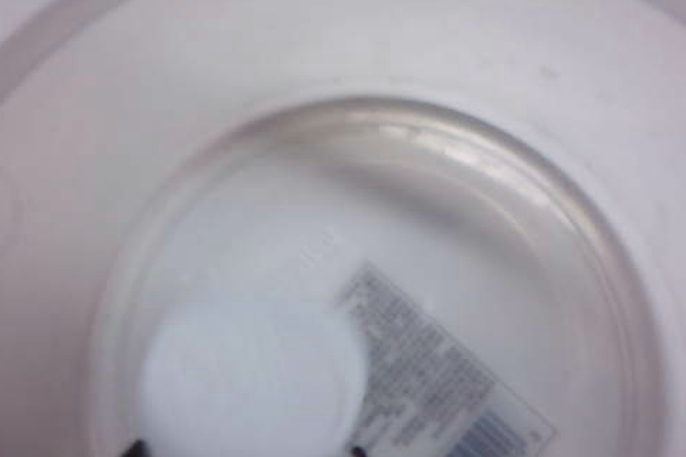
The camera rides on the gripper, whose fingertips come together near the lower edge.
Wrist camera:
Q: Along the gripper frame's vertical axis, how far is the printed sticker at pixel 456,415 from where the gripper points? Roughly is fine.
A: Down: 0.04 m
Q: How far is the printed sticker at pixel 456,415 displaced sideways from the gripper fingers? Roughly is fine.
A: Right: 0.04 m
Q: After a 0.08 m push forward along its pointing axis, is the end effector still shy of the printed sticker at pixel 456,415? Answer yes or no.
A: No
